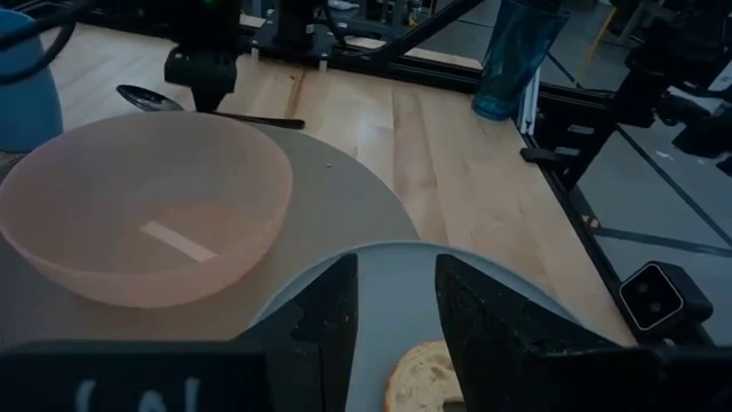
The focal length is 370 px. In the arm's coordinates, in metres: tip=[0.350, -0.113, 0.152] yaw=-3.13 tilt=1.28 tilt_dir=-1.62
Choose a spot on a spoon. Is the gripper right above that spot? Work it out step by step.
Spoon: at (149, 101)
Going straight down, the gripper lands: below the picture
Error right in the picture ≈ -0.247 m
Error up in the picture ≈ 0.340 m
Picture right, in the arm's axes = (cos(yaw), sin(yaw)) = (cos(-3.13), sin(-3.13)) = (-1.000, -0.012)
Picture up, in the arm's axes = (-sin(yaw), cos(yaw)) = (0.012, -1.000)
Move = error right * picture right + error up * picture up = -0.247 * (-1.000, -0.012) + 0.340 * (0.012, -1.000) = (0.251, -0.337) m
Target = tip + move = (0.350, -0.113) + (0.251, -0.337) = (0.601, -0.450) m
Distance to move = sqrt(0.251^2 + (-0.337)^2) = 0.420 m
Lined up (within 0.02 m)? 0.420 >= 0.02, so no
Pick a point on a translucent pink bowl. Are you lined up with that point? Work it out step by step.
Translucent pink bowl: at (143, 201)
Going straight down, the gripper lands: below the picture
Error right in the picture ≈ -0.181 m
Error up in the picture ≈ 0.182 m
Picture right, in the arm's axes = (cos(yaw), sin(yaw)) = (cos(-3.13), sin(-3.13)) = (-1.000, -0.012)
Picture up, in the arm's axes = (-sin(yaw), cos(yaw)) = (0.012, -1.000)
Move = error right * picture right + error up * picture up = -0.181 * (-1.000, -0.012) + 0.182 * (0.012, -1.000) = (0.183, -0.180) m
Target = tip + move = (0.350, -0.113) + (0.183, -0.180) = (0.533, -0.293) m
Distance to move = sqrt(0.183^2 + (-0.180)^2) = 0.257 m
Lined up (within 0.02 m)? 0.257 >= 0.02, so no
